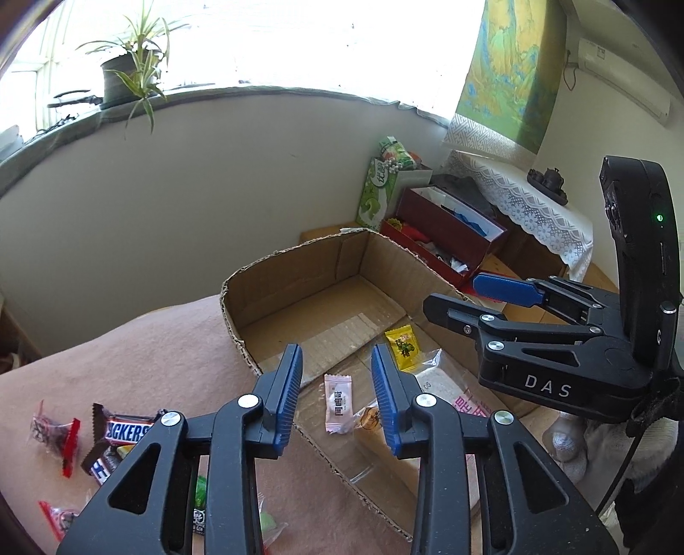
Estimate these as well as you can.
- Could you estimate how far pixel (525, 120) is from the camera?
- about 41.4 inches
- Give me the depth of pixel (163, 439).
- about 2.0 inches
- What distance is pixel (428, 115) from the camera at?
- about 28.7 inches
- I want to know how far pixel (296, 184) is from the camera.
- about 26.1 inches
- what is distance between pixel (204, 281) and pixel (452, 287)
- about 26.0 inches
